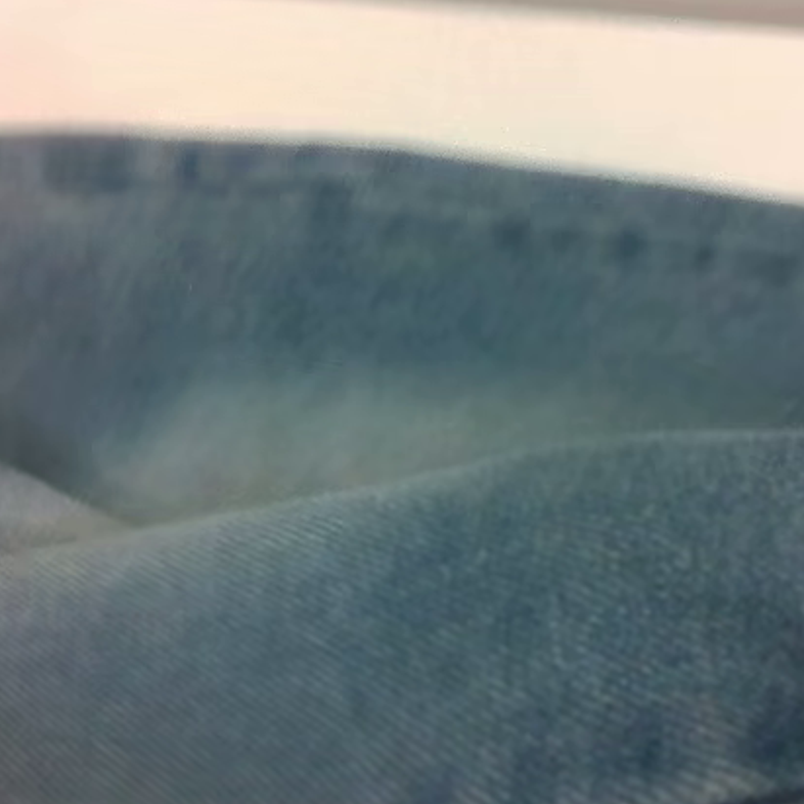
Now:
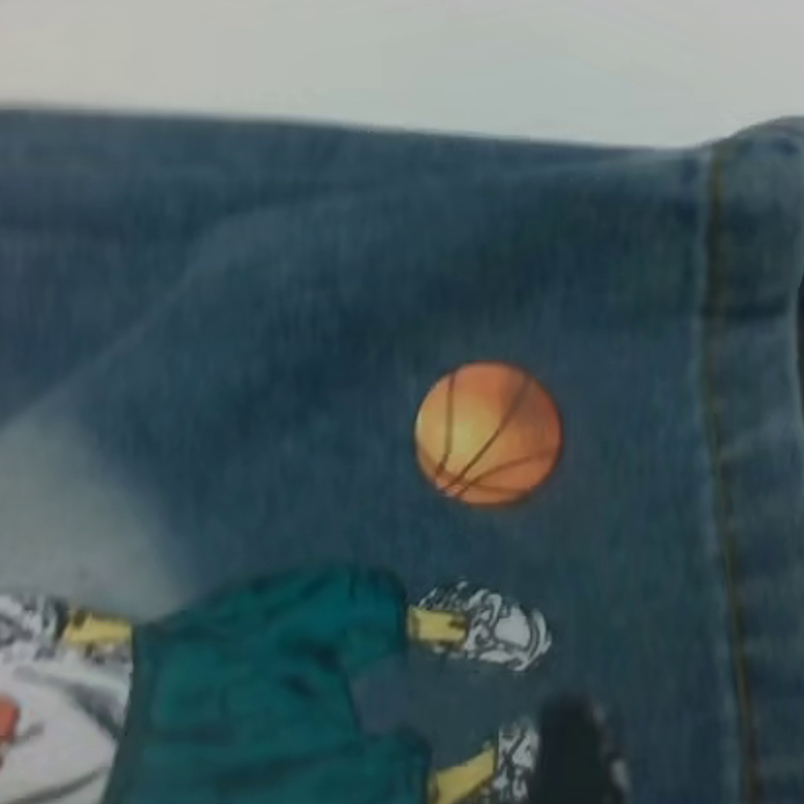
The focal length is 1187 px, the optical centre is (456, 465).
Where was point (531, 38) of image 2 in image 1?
out of view
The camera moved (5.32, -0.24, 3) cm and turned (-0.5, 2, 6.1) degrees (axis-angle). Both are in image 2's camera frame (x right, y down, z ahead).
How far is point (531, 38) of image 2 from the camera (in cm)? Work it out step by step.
In image 1: out of view, so can't triangulate
Depth by eye ≈ 28.8 cm
